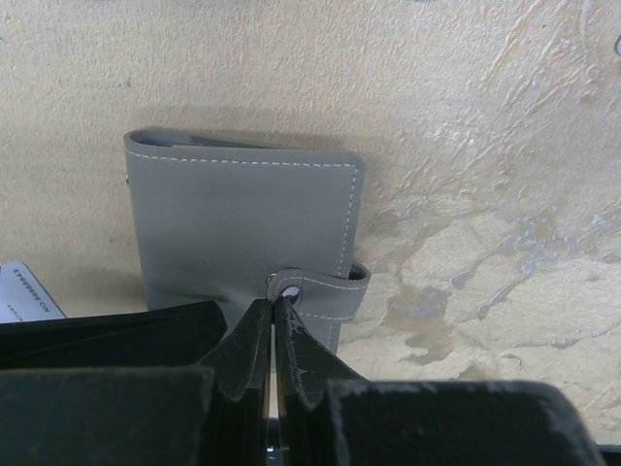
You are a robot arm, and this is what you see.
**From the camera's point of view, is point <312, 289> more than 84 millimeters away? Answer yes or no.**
Yes.

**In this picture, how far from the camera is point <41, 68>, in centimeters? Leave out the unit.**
12.5

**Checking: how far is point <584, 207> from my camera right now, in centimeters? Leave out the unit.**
15.3

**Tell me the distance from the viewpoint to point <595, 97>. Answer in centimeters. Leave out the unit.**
13.3

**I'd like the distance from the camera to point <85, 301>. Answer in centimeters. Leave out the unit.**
17.9

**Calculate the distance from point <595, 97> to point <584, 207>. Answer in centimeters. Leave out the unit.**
3.9

